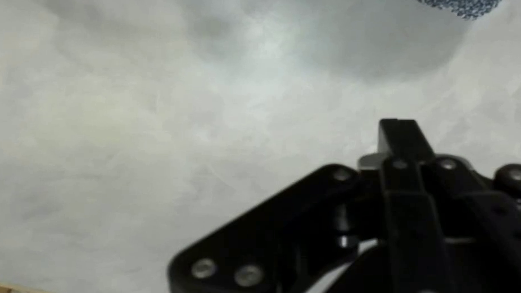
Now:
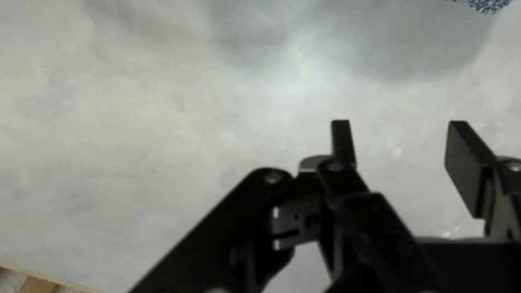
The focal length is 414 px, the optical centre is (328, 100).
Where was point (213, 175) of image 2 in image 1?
[185, 175]
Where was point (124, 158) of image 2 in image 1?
[89, 159]
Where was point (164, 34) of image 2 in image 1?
[135, 30]
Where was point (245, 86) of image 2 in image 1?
[221, 85]
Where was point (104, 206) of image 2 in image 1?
[66, 208]
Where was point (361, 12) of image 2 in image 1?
[342, 12]
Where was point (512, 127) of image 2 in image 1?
[482, 125]
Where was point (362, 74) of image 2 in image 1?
[340, 74]
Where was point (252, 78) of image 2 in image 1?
[229, 76]
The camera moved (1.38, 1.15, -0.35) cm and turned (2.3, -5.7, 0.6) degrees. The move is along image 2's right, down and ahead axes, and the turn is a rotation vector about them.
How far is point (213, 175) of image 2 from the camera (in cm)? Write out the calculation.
In image 1: (185, 175)
Lens distortion: small
Without the rotation = (185, 175) rotated by (-2.3, 5.7, -0.6) degrees = (230, 191)
Parallax in x = 230 − 213 = 17 px
Pixels from centre = 230 − 328 = -98 px
Depth = (focal length × move right − pixels from centre × move ahead) / parallax = (414 × 1.38 − (-98) × (-0.35)) / 17 = (571.32 − 34.3) / 17 = 537.02 / 17 = 31.6 cm
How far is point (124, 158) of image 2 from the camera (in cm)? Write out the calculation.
In image 1: (89, 159)
Lens distortion: small
Without the rotation = (89, 159) rotated by (-2.3, 5.7, -0.6) degrees = (140, 175)
Parallax in y = 175 − 158 = 17 px
Pixels from centre = 175 − 100 = 75 px
Depth = (focal length × move down − pixels from centre × move ahead) / parallax = (414 × 1.15 − 75 × (-0.35)) / 17 = (476.1 − (-26.25)) / 17 = 502.35 / 17 = 29.6 cm
